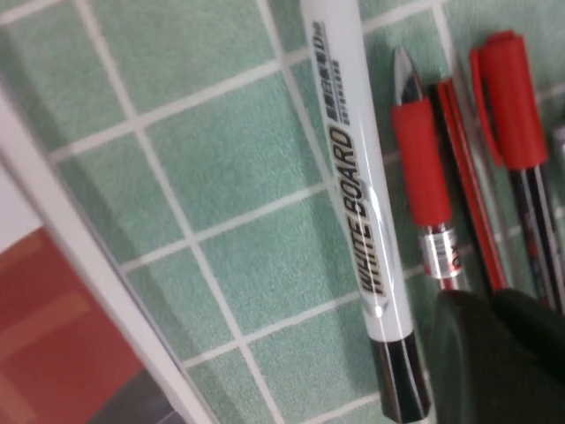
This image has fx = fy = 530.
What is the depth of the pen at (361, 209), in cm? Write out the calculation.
True size ~ 1.3 cm
Opposite edges: (343, 213), (389, 204)
Size in pixels = sqrt((389 - 343)**2 + (213 - 204)**2) = 47 px
Depth = focal length * true size / size in pixels = 530 * 1.3 / 47 = 14.7 cm
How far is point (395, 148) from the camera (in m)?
0.16
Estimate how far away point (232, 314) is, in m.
0.17
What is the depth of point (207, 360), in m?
0.17
